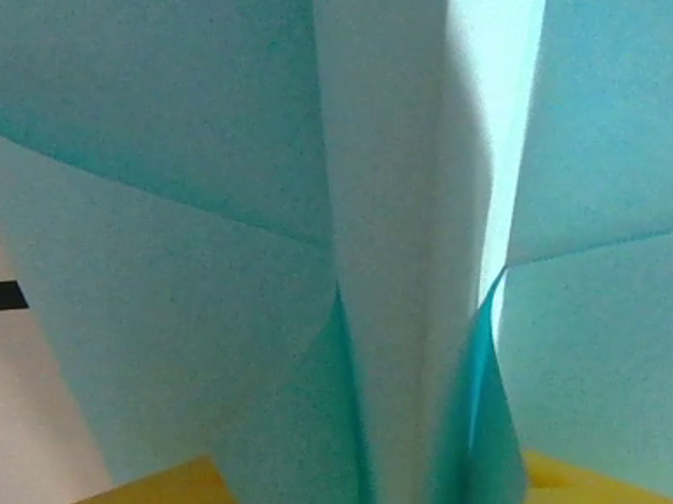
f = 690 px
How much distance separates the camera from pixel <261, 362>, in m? 0.098 meters.
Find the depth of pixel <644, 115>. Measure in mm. 92 millimeters.
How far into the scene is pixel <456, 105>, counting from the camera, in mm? 86 millimeters.
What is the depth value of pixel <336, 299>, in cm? 9.7 centimeters.
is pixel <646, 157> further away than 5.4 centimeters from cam Yep.
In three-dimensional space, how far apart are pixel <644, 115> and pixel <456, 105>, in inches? 1.1 inches.
